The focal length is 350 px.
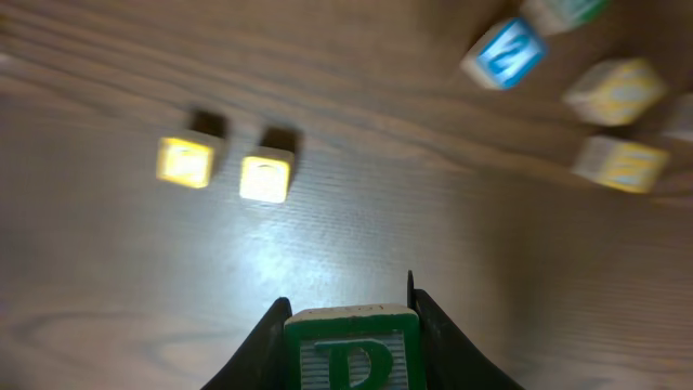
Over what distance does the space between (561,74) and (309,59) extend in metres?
0.178

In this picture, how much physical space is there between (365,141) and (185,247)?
175 millimetres

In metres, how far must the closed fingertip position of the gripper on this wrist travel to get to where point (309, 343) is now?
0.018

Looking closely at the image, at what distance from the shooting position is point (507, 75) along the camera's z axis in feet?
0.710

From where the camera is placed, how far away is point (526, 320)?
316mm

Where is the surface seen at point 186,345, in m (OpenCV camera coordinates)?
(-0.148, 0.144, 0.330)

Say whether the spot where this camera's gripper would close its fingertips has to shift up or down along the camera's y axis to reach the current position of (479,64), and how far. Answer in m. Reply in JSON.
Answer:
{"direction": "up", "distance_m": 0.114}

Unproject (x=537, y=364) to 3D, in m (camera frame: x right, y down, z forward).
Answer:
(0.186, 0.164, 0.333)

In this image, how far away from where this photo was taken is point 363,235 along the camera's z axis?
28.9 cm

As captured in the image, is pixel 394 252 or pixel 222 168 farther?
pixel 394 252

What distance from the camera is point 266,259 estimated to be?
298mm

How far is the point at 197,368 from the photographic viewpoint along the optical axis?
1.116ft

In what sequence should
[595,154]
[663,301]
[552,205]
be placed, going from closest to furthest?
[595,154]
[552,205]
[663,301]

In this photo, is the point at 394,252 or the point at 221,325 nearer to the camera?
the point at 394,252

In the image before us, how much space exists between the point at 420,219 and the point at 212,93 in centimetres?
18.5

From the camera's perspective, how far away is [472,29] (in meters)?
0.237

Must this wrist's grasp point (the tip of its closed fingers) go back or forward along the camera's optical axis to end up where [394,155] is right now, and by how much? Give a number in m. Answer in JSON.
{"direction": "forward", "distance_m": 0.172}

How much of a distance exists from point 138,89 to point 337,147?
150 mm

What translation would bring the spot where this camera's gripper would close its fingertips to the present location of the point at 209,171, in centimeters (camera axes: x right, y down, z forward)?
(-9.3, -5.0, 15.0)

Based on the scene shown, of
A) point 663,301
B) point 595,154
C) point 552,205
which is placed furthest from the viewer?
point 663,301

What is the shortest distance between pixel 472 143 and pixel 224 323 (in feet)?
0.870

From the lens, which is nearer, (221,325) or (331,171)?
(331,171)

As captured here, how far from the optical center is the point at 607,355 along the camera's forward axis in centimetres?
32.9

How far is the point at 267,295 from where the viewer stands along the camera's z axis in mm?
311

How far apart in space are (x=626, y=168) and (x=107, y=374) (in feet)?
1.576

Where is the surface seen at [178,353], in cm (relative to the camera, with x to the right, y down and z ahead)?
(-15.8, 15.4, 33.4)

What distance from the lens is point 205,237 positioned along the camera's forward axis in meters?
0.292
